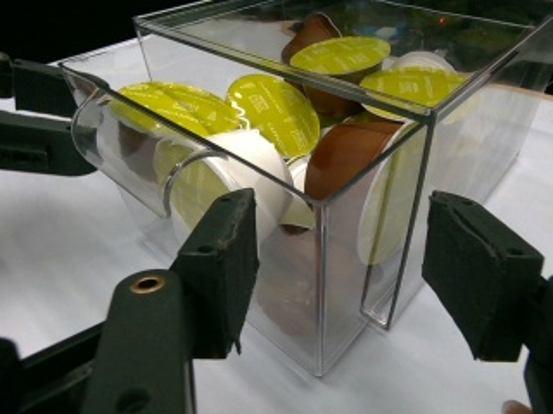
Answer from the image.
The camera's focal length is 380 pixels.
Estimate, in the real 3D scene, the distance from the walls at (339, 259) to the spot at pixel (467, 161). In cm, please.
9.4 centimeters
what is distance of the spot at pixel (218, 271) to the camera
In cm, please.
7.0 centimeters
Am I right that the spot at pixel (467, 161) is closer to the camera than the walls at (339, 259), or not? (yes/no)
no
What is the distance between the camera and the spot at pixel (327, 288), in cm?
9.4 centimeters
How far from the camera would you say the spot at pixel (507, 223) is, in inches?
8.6 inches
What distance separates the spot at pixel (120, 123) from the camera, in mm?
128 millimeters
